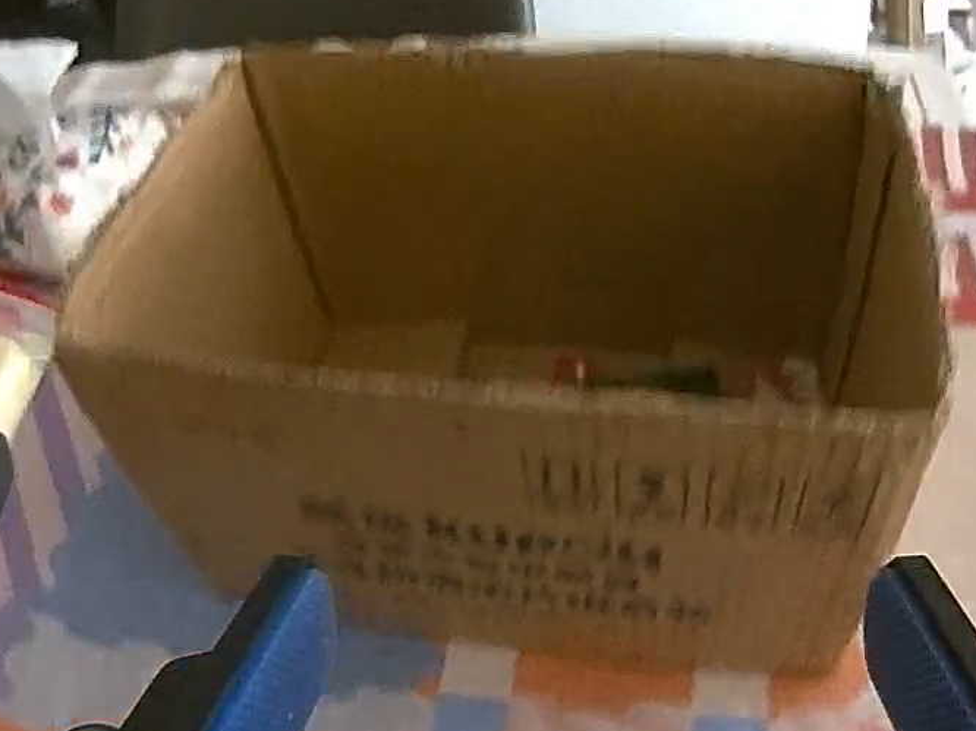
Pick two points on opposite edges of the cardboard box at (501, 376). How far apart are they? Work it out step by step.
Physical size ≈ 19.8 cm
Edges: (491, 641), (515, 49)
Size in the image = √((515 − 491)² + (641 − 49)²) = 592 px
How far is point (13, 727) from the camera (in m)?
0.271
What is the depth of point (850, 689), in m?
0.282
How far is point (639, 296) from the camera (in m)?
0.361
